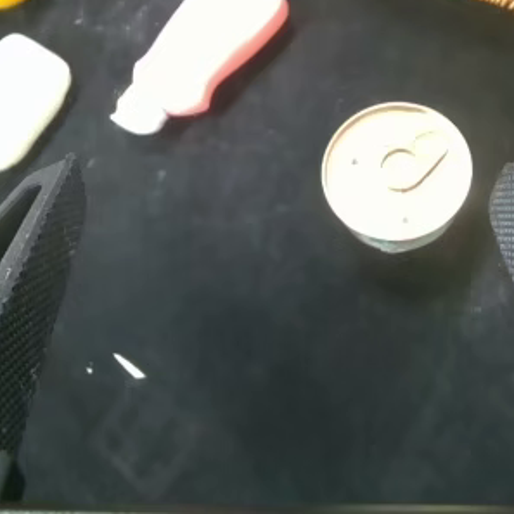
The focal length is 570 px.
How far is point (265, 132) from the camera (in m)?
0.32
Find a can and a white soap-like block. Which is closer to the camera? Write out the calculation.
Can: at (397, 160), depth ≈ 25.8 cm
White soap-like block: at (9, 101), depth ≈ 36.5 cm
Compare the depths: 25.8 < 36.5
Answer: can
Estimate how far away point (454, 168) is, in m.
0.25
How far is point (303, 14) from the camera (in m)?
0.34
